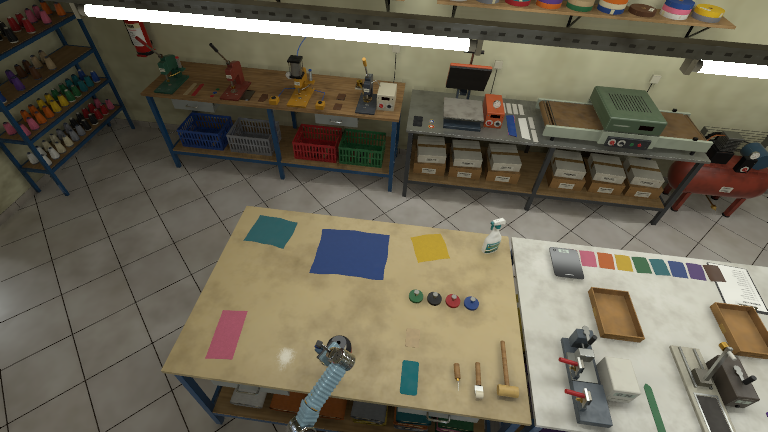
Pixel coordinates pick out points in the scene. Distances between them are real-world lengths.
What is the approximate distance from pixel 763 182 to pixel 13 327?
627.5cm

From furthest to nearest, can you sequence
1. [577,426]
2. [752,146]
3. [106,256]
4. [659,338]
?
[752,146], [106,256], [659,338], [577,426]

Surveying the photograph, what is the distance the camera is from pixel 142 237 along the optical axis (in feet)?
11.373

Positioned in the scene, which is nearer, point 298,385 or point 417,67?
point 298,385

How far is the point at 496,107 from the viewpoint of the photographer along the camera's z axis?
3.348 meters

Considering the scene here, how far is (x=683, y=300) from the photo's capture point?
7.258 feet

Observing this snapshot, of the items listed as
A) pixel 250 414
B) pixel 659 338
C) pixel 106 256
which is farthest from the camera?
pixel 106 256

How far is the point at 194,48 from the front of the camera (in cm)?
382.9

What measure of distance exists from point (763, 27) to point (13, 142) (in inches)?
243.68

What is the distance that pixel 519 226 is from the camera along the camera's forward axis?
3.735 meters

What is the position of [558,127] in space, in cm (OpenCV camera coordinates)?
(142.9, -72.5, 323.6)

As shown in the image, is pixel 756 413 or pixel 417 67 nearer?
pixel 756 413

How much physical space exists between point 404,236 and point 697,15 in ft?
9.184

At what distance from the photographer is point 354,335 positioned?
6.532 ft

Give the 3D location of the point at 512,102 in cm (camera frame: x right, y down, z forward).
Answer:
(121.8, -107.5, 374.4)

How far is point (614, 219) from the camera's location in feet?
12.628

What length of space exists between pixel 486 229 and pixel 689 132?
181.9 centimetres

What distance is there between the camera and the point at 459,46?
1131 millimetres

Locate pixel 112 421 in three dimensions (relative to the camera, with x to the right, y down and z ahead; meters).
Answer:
(-1.686, 1.276, 2.454)

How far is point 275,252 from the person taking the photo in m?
2.332

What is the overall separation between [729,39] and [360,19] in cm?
365.4

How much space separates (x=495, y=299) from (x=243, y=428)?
1741 millimetres

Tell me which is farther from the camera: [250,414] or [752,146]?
[752,146]
